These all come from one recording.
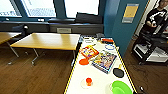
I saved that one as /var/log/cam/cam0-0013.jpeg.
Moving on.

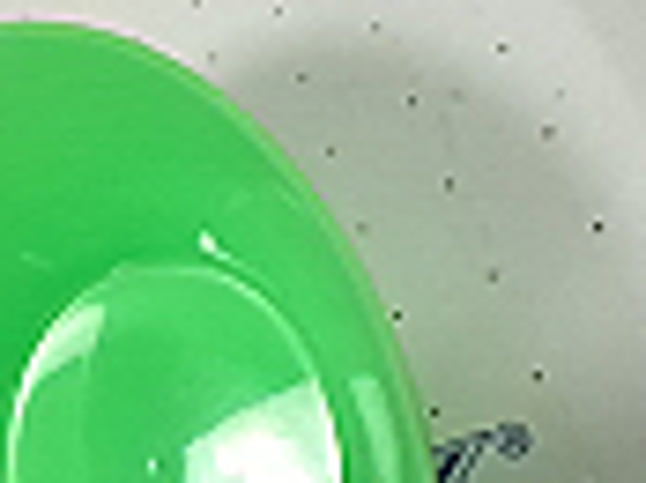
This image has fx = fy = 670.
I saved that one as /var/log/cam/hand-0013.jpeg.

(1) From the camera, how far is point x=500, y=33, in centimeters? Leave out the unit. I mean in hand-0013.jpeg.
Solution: 16.5
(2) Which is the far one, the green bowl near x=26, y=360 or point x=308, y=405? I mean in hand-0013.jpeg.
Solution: green bowl near x=26, y=360
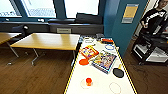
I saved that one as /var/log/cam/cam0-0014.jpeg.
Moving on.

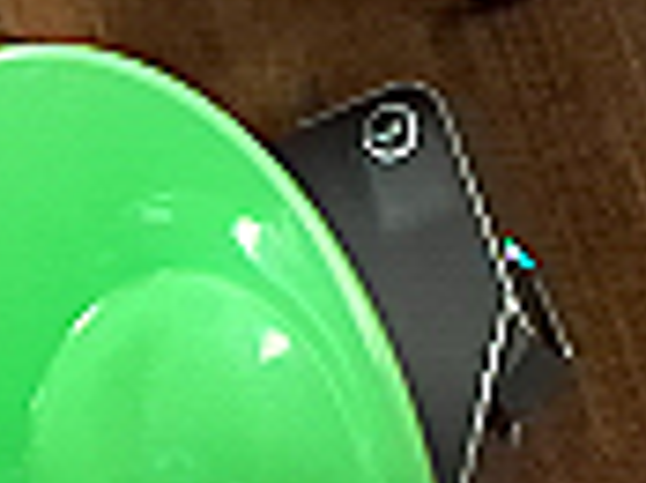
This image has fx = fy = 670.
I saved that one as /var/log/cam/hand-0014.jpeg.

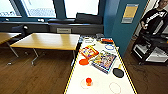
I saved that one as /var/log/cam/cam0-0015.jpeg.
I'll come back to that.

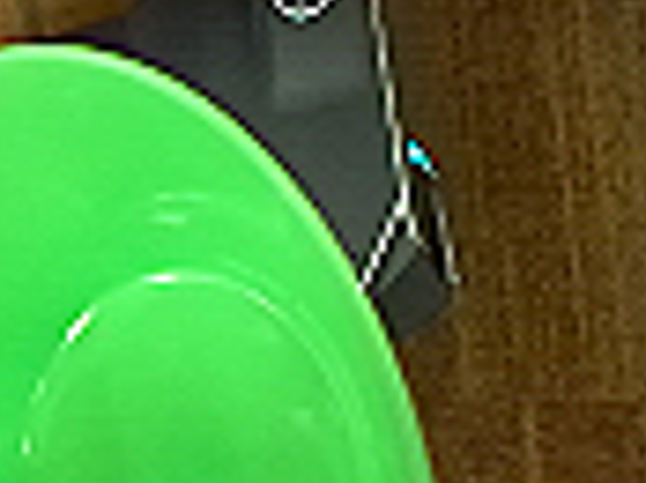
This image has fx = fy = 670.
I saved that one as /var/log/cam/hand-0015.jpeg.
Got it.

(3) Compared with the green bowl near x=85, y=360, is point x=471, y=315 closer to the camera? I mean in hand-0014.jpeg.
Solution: No.
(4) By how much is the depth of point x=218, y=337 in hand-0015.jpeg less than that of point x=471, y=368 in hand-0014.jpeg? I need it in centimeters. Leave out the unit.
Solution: 41.8
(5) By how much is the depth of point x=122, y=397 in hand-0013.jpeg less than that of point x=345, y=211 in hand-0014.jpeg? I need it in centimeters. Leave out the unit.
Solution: 49.8
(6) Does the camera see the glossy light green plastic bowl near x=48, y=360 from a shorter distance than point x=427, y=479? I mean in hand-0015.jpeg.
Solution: No.
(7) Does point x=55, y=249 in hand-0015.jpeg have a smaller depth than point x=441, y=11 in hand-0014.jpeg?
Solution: Yes.
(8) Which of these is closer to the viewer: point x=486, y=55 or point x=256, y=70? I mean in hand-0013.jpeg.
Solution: point x=486, y=55
